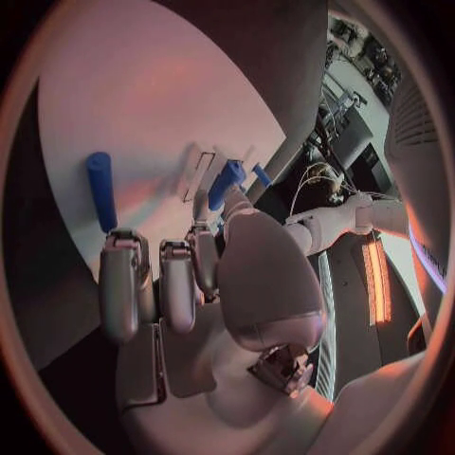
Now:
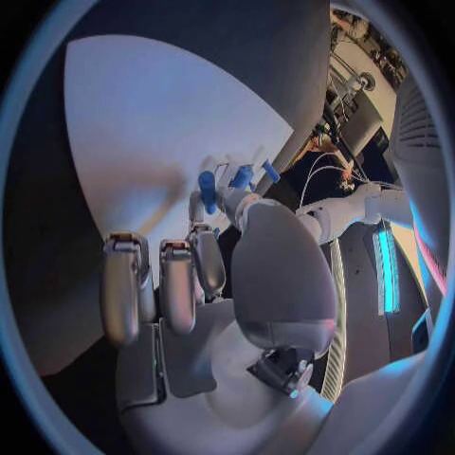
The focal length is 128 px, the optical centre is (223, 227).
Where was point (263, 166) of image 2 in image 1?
[255, 169]
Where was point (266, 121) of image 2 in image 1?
[259, 118]
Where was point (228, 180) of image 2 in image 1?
[215, 174]
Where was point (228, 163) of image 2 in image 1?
[215, 153]
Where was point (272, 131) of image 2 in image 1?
[264, 131]
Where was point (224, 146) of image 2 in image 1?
[211, 136]
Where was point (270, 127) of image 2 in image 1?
[263, 126]
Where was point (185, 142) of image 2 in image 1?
[167, 121]
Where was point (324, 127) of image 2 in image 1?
[316, 141]
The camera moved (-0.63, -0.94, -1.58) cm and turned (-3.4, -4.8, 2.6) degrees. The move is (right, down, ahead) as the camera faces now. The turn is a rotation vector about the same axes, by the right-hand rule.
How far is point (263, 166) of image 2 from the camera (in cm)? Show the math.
Match in image 1: (255, 169)
Lens distortion: too large to triangulate
Depth: about 25.1 cm
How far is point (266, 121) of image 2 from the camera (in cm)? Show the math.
Match in image 1: (259, 118)
Lens distortion: too large to triangulate
Depth: about 14.7 cm
